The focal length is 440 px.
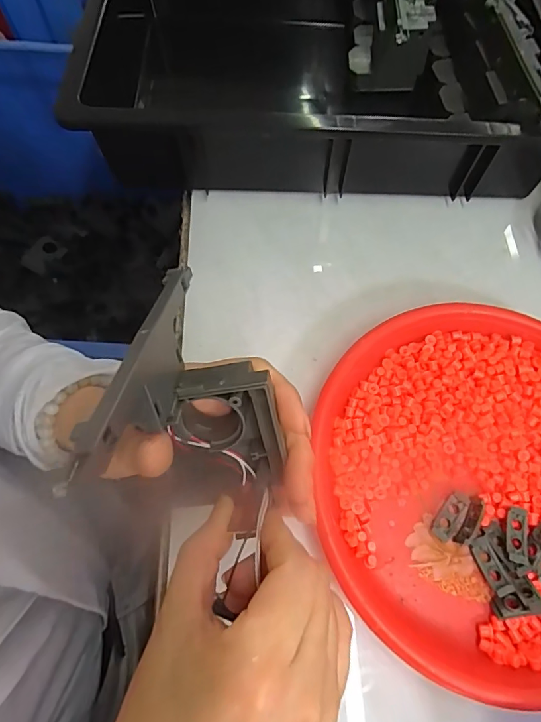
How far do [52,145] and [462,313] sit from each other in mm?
810

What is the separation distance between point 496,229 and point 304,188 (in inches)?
7.65

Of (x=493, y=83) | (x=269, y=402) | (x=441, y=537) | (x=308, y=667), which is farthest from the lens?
(x=493, y=83)

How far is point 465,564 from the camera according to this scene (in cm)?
29.6

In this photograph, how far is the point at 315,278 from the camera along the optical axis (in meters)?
0.386

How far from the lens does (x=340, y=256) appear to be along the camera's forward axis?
15.42 inches

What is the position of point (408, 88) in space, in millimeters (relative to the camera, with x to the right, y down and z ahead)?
(160, -311, 469)

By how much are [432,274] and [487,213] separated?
10.2 cm

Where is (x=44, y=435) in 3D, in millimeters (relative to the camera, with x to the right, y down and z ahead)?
(-123, 40, 257)

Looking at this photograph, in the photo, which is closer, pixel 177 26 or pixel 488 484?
pixel 488 484

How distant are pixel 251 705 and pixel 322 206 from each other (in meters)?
0.384

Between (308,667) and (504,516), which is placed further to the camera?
(504,516)

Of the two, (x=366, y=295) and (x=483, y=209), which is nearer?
(x=366, y=295)

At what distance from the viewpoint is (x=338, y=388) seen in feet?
1.063

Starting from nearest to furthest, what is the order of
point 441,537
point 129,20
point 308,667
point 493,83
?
1. point 308,667
2. point 441,537
3. point 493,83
4. point 129,20

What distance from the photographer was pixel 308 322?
0.372 metres

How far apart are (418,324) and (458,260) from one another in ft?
0.335

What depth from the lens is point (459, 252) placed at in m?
0.398

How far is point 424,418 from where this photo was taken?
1.070 feet

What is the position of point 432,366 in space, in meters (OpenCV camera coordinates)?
(0.131, 0.004, 0.339)

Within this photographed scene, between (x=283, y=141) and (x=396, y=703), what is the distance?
401mm

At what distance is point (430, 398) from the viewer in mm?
328

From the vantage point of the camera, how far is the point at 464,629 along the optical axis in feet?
0.925
